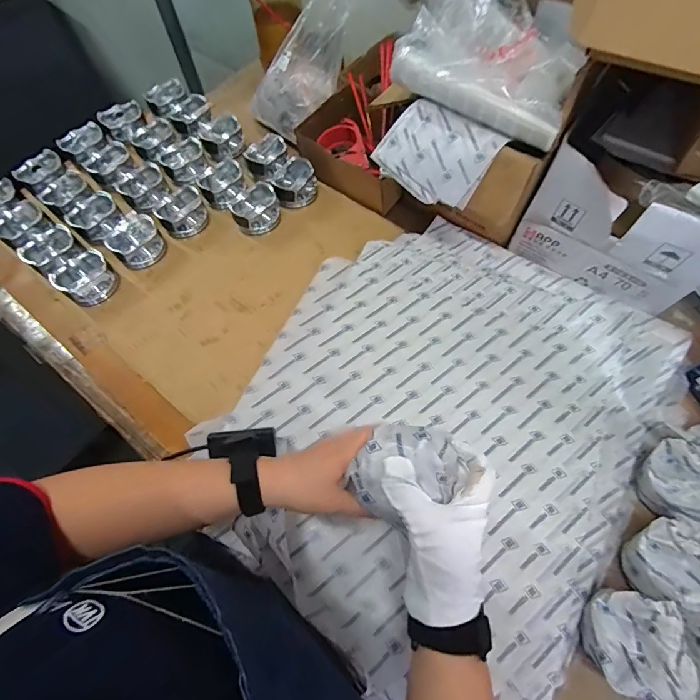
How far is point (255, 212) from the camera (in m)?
0.664
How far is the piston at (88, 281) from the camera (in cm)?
64.0
